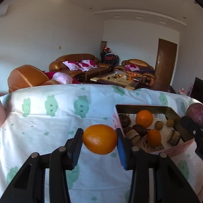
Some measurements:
Operator: From the camera's point of view, which is nearer: point [147, 65] or the white cloth at [55, 112]?
Robot: the white cloth at [55, 112]
Operator: What's the camera's distance to point [69, 164]?
Robot: around 6.0 centimeters
Operator: Distance of point [147, 65] relative to the white cloth at [55, 112]?
Robot: around 400.4 centimeters
